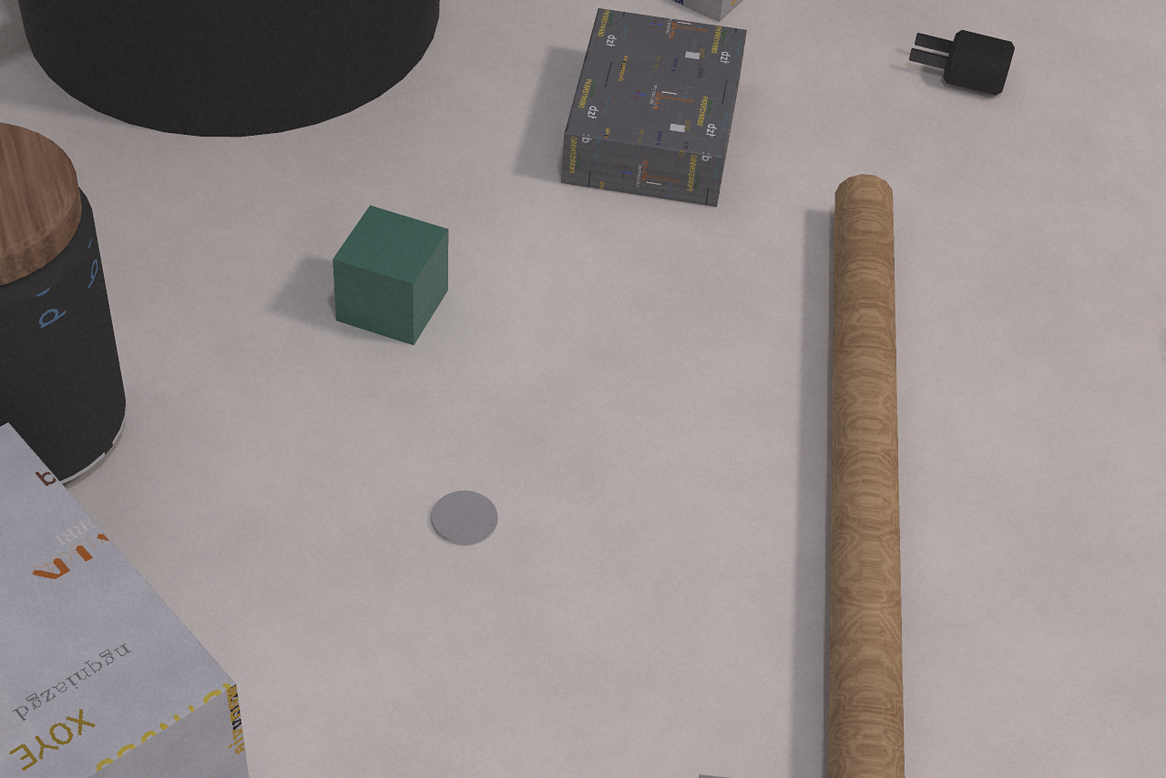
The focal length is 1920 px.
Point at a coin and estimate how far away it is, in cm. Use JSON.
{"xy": [464, 517], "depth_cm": 70.4}
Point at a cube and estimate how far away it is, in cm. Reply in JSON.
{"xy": [391, 274], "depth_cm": 74.2}
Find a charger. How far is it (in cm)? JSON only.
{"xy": [967, 59], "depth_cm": 88.2}
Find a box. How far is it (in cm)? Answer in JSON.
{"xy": [654, 107], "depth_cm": 82.8}
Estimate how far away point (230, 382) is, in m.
0.74
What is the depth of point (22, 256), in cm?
62.2
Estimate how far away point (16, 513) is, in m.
0.62
